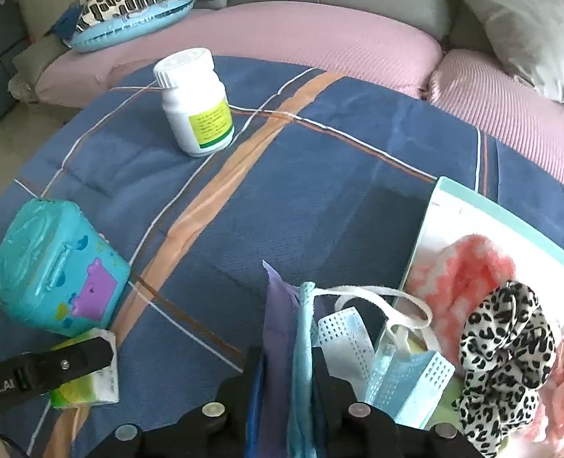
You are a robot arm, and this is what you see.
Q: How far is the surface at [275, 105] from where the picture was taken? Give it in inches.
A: Estimated at 11.6 inches.
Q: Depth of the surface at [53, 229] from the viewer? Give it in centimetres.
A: Roughly 12.5 centimetres from the viewpoint.
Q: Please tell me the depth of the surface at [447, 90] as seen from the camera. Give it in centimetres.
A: Maybe 37.7 centimetres.
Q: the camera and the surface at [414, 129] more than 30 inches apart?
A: No.
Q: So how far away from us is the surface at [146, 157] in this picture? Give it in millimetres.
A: Around 264 millimetres.
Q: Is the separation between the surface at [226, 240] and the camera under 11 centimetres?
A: No.
